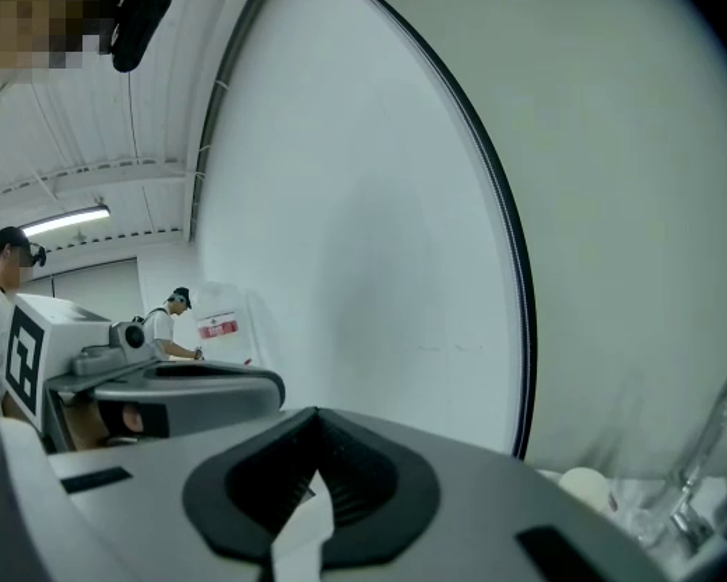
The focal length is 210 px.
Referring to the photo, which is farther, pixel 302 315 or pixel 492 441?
pixel 302 315

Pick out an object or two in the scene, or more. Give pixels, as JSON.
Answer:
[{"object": "faucet", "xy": [724, 462]}]

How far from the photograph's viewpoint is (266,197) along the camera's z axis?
686 mm

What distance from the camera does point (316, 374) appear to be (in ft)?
1.983

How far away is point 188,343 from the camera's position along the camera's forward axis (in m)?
2.401

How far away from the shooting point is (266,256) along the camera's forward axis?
2.445 feet

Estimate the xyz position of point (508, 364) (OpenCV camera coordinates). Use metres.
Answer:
(0.202, 0.097, 0.260)

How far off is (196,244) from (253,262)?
2737 mm

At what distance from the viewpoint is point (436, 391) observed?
13.40 inches

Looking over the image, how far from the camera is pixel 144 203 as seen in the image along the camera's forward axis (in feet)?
5.592

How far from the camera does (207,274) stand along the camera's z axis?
6.557ft

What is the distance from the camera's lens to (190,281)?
269.5 cm

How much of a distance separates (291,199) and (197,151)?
1.681m

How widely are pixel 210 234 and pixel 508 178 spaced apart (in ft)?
6.879

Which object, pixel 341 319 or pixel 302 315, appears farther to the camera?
pixel 302 315

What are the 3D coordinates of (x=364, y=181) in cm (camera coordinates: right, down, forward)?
(0.5, -21.2, 38.8)

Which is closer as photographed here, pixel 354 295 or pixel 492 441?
pixel 492 441

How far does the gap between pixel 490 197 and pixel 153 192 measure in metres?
3.090
